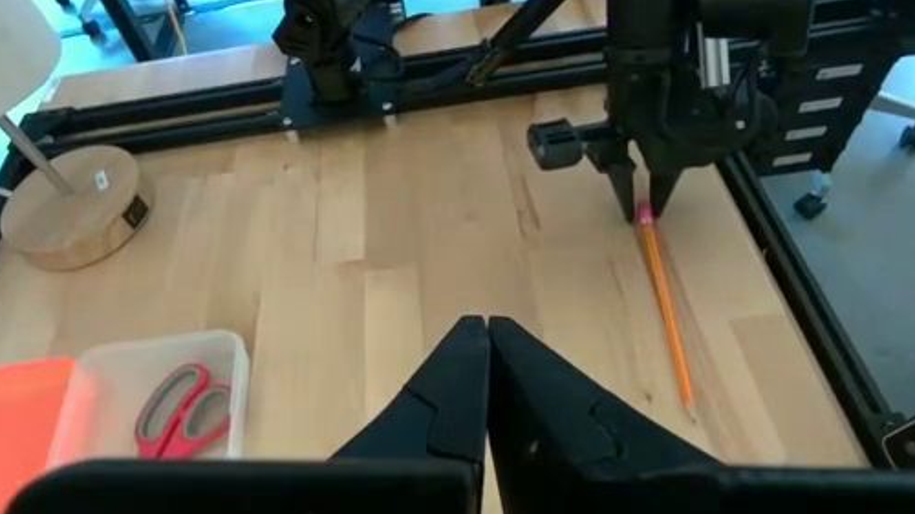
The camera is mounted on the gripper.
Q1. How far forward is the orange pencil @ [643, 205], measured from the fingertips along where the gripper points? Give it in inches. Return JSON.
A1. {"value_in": 15.7}

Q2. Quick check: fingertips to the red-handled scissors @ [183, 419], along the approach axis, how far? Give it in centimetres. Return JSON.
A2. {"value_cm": 27.6}

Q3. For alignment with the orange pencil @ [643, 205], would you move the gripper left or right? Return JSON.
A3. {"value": "right"}

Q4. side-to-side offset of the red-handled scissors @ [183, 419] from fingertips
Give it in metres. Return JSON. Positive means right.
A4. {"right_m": -0.198}

